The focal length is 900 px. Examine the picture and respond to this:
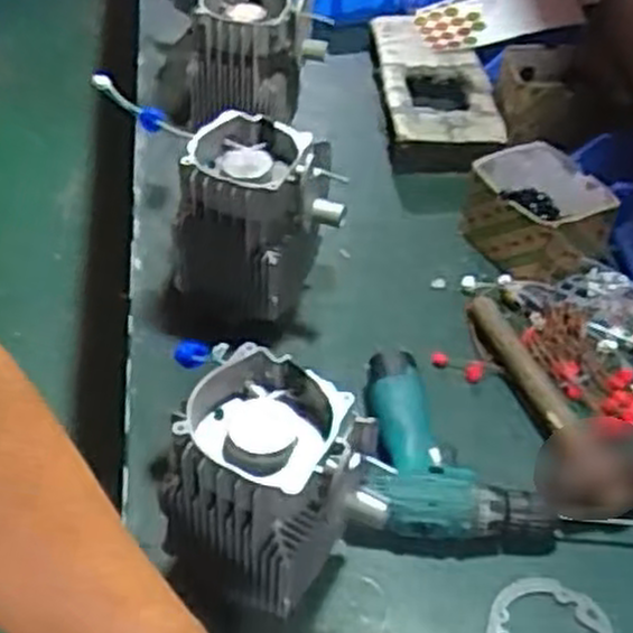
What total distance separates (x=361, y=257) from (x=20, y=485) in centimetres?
80.2

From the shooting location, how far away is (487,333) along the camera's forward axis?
3.202ft

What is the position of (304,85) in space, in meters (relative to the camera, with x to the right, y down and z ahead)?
(-0.020, -0.329, 1.308)

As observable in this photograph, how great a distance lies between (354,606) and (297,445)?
17.9 centimetres

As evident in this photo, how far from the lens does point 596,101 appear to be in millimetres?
1223

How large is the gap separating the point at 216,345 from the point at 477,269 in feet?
1.17

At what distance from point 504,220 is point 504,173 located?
0.324 feet

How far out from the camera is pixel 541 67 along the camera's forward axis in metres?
1.30

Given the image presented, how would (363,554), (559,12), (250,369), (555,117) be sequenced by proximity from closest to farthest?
1. (250,369)
2. (363,554)
3. (555,117)
4. (559,12)

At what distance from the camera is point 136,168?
1241 millimetres

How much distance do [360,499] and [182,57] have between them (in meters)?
0.92

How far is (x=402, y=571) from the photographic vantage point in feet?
2.56

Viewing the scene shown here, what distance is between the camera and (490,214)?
105.3 centimetres

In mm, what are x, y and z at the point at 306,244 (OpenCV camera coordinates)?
(-12, -73, 926)

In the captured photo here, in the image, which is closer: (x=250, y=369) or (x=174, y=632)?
(x=174, y=632)

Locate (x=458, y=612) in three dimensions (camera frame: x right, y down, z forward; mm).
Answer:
(120, 252, 756)

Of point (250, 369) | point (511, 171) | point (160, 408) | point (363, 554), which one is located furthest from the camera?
point (511, 171)

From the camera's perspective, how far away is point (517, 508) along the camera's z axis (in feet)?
2.60

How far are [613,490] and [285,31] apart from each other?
63.6 cm

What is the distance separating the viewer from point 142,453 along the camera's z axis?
0.86 m

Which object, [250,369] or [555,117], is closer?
[250,369]

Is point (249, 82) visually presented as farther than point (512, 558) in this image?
Yes

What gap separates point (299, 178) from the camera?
861mm
